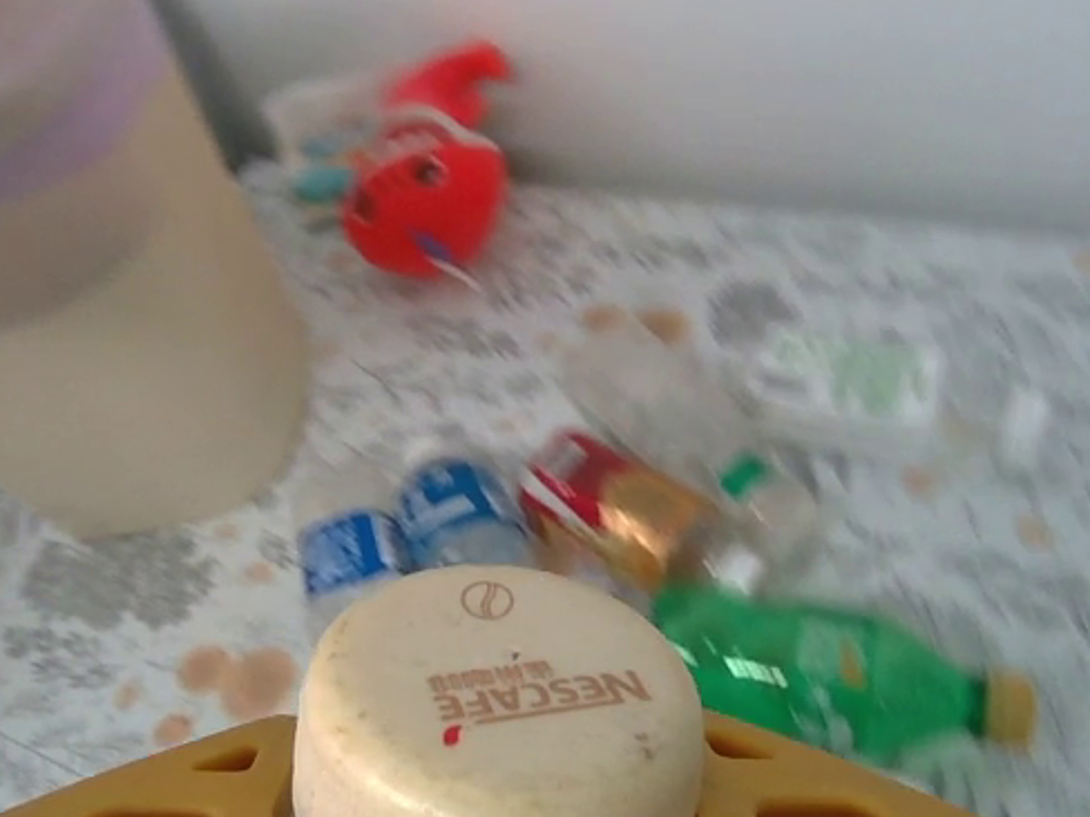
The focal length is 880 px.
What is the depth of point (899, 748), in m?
0.36
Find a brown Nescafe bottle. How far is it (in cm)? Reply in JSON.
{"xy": [499, 728], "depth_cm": 6.5}
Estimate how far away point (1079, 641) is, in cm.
40.0
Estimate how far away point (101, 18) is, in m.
0.42
